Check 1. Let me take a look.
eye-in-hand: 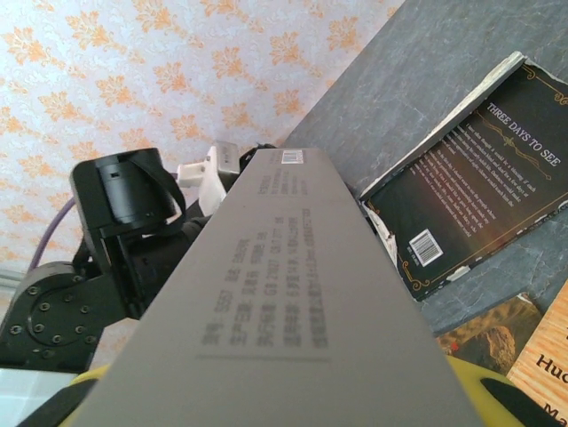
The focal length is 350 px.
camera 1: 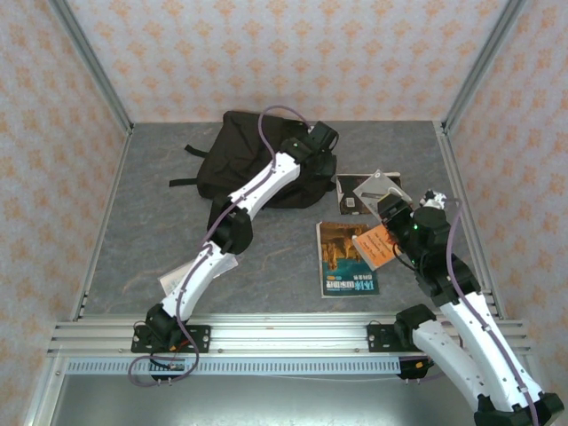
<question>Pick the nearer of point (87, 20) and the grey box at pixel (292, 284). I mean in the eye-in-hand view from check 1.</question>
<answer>grey box at pixel (292, 284)</answer>
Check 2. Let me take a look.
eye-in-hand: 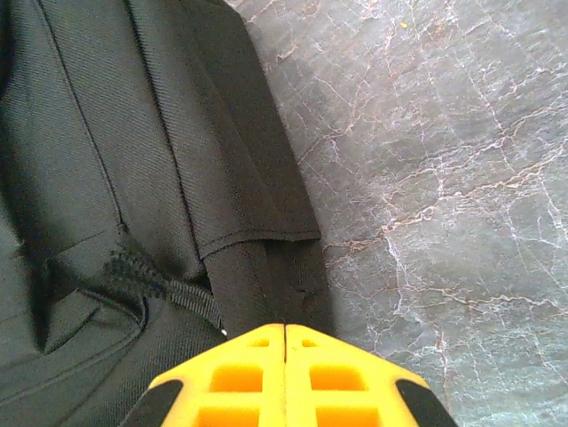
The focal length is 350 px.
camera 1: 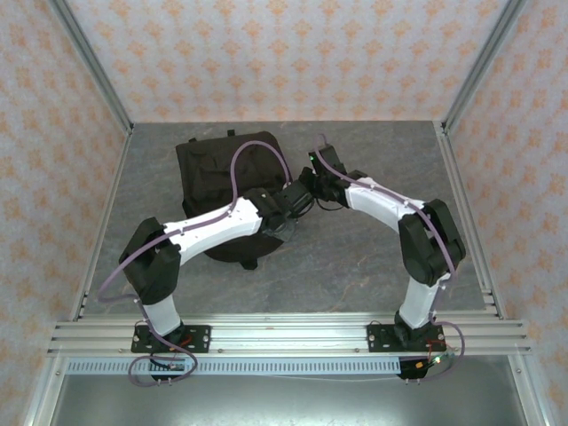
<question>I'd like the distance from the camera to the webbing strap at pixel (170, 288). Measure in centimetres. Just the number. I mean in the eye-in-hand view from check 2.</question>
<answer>12.7</answer>
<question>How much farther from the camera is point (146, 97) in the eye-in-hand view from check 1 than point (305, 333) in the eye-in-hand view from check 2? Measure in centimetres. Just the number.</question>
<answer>48.8</answer>
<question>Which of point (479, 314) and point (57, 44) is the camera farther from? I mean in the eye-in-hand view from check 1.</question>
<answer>point (57, 44)</answer>
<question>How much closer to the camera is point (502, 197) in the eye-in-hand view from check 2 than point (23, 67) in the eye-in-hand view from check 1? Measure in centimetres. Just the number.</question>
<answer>35.6</answer>
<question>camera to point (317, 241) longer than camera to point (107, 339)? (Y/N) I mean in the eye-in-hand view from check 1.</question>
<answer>N</answer>
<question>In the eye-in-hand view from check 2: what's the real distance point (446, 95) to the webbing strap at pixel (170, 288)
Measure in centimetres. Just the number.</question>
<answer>15.3</answer>
